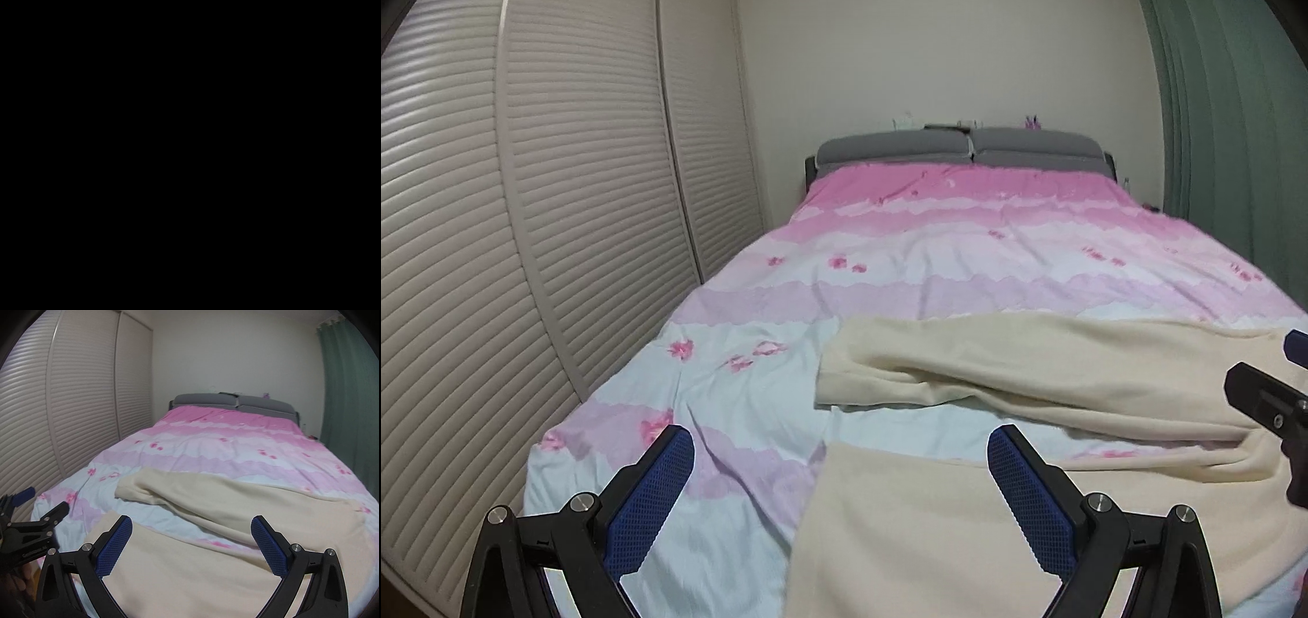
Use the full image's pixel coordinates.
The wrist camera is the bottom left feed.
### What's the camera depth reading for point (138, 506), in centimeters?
I'd estimate 42.3 cm.

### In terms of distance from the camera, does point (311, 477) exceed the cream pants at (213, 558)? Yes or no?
Yes.

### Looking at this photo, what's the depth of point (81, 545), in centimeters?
About 28.4 cm from the camera.

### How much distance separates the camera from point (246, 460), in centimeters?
Roughly 60.5 cm from the viewpoint.

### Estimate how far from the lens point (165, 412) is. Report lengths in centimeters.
I'd say 228.8 cm.

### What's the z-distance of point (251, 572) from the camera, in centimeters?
24.1 cm.

